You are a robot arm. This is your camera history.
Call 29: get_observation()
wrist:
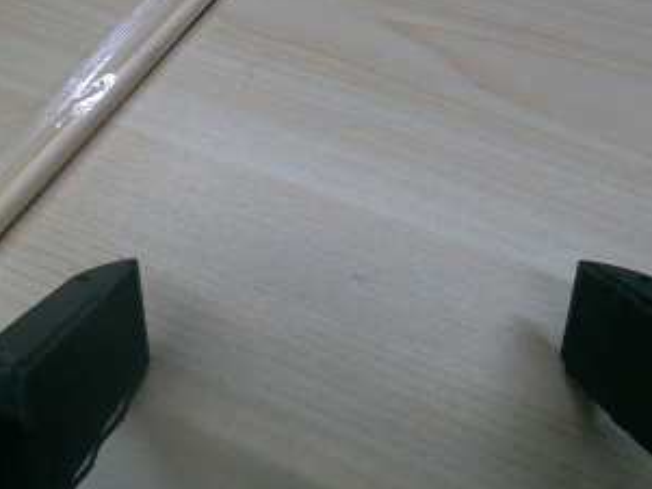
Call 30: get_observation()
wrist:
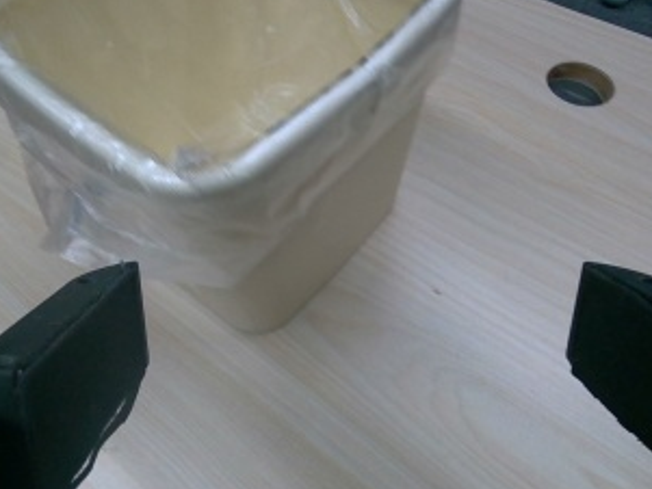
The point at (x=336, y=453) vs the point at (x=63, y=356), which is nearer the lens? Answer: the point at (x=63, y=356)
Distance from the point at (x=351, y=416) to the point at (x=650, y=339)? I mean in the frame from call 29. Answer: 54 mm
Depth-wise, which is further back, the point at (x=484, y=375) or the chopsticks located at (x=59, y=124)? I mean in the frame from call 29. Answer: the chopsticks located at (x=59, y=124)
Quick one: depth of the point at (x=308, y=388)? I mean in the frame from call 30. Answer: 250 mm
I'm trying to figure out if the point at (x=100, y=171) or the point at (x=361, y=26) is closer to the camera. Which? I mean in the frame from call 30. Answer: the point at (x=100, y=171)
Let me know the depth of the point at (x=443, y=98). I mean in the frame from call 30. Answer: 359 mm
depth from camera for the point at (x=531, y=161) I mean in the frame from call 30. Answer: 328 mm
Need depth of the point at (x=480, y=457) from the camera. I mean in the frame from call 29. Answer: 93 mm
